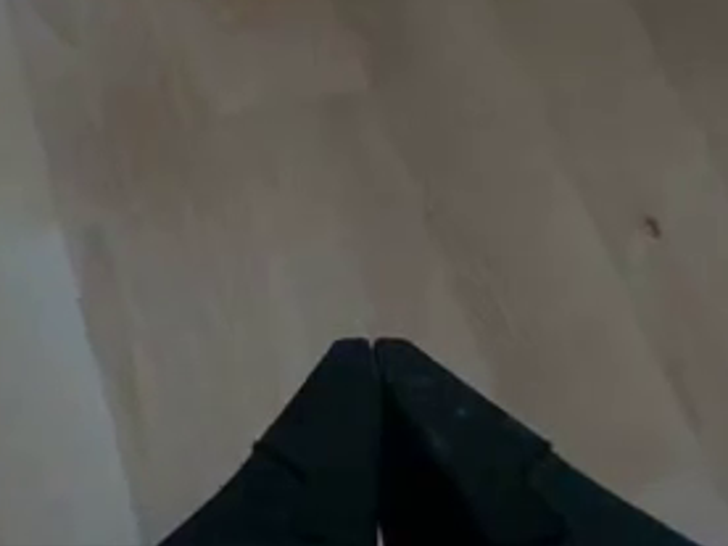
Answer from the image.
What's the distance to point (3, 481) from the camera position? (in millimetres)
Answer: About 176 mm.
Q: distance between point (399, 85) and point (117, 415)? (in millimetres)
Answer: About 112 mm.
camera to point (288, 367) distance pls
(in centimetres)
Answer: About 19.7 cm.
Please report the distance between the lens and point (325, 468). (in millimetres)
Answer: About 71 mm.
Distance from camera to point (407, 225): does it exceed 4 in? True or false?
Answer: True.
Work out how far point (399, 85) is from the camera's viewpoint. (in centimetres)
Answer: About 22.9 cm.
